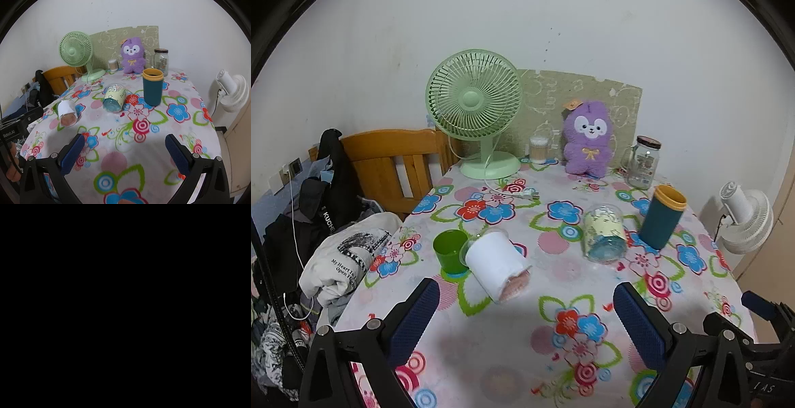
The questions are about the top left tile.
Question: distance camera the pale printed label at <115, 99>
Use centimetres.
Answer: Around 27 cm

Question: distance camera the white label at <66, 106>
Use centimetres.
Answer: Around 27 cm

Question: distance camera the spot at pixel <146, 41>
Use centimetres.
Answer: Around 48 cm

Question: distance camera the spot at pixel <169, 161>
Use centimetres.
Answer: Around 17 cm

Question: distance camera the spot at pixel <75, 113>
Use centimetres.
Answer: Around 29 cm

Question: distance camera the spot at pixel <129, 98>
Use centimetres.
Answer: Around 36 cm

